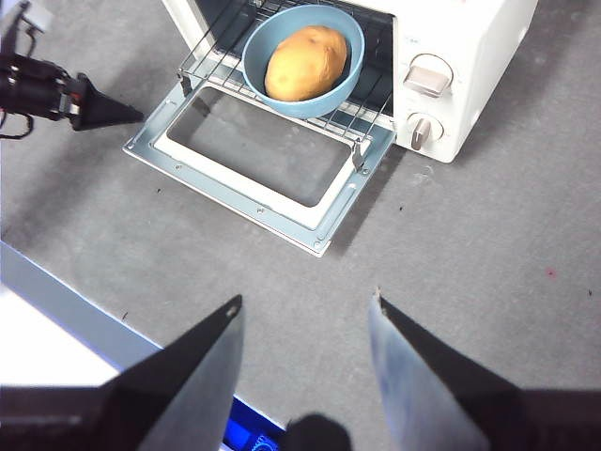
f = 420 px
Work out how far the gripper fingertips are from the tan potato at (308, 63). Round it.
About 0.33 meters

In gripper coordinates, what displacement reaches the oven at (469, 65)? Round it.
Right 0.12 meters, up 0.07 meters and forward 0.23 meters

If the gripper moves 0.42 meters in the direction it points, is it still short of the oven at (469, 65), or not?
No

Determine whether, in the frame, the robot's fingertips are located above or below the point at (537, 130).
Below

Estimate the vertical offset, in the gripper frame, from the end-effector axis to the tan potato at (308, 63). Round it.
Up 0.07 meters

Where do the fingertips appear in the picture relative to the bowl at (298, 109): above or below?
Below

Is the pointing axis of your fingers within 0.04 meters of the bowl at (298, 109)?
Yes

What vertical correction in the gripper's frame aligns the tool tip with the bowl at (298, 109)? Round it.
Up 0.03 meters

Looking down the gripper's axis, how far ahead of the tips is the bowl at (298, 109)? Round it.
About 0.30 meters

